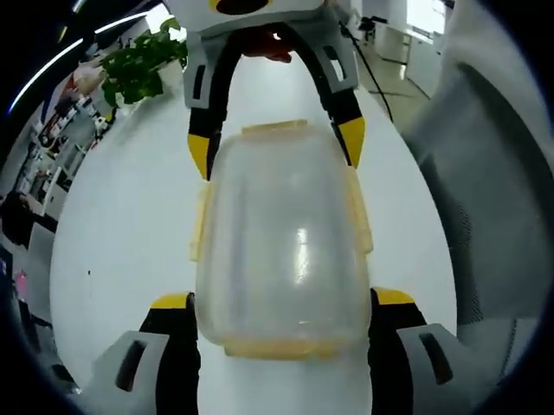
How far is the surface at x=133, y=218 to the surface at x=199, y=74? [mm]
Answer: Roughly 254 mm in a straight line.
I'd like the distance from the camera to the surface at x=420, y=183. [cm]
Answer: The depth is 19.1 cm.
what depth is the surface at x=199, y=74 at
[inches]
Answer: Approximately 3.8 in.
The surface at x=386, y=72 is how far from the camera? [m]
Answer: The camera is 1.900 m from the surface at x=386, y=72.
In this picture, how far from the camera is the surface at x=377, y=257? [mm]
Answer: Roughly 163 mm from the viewpoint.
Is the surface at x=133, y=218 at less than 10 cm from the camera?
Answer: no
